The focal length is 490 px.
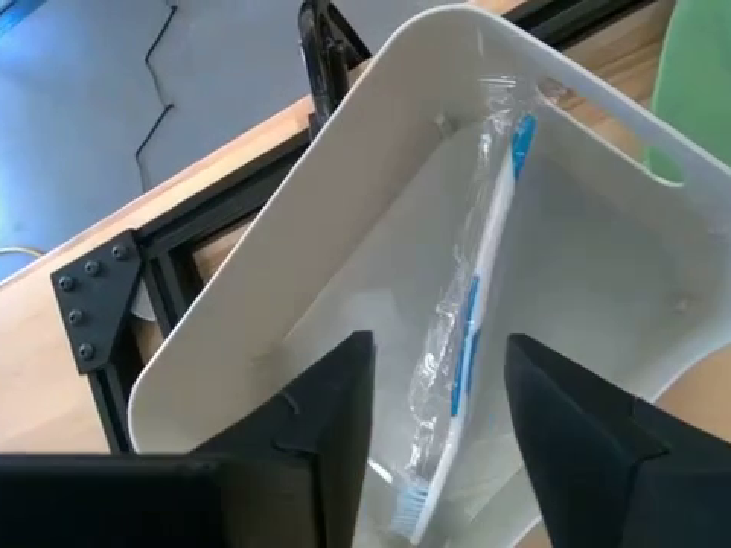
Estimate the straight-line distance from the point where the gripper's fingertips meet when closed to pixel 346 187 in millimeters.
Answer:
98

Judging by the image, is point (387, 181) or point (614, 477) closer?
point (614, 477)

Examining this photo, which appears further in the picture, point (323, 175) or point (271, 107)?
point (271, 107)

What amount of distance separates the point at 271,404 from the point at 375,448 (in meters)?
0.163

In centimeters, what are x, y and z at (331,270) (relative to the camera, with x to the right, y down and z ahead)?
(-1.5, -0.2, 22.7)

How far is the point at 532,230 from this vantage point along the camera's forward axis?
0.209 m

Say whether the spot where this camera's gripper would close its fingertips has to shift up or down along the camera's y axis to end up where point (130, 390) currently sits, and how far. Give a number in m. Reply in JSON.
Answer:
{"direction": "down", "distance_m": 0.042}

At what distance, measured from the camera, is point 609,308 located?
198mm

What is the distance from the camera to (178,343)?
7.11 inches

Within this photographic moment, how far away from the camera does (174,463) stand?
37 mm

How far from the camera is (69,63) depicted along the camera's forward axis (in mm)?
1504

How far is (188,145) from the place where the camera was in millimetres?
1338

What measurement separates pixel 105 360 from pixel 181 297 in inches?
2.09

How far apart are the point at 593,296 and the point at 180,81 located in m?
1.402

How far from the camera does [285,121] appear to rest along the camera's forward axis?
0.259 m

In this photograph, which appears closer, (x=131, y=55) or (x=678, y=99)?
(x=678, y=99)

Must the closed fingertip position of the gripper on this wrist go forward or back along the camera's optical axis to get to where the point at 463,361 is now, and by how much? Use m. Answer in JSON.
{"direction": "forward", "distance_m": 0.080}

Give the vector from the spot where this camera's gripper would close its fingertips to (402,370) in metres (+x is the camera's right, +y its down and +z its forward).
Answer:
(0.001, 0.025, 0.118)

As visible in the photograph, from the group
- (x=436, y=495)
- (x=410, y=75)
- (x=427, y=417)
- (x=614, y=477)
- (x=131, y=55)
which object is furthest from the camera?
(x=131, y=55)

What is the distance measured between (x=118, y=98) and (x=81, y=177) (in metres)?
0.252

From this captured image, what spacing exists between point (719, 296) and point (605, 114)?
8.5 centimetres

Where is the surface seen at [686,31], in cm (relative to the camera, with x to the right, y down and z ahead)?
(12.4, -9.4, 18.3)

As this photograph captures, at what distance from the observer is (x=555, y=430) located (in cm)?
7.6

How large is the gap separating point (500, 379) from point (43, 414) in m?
0.273

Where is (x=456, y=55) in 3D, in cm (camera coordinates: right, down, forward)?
(3.0, -7.1, 15.9)

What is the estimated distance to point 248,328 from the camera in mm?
206

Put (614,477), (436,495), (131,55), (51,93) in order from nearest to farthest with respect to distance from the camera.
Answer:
(614,477), (436,495), (131,55), (51,93)
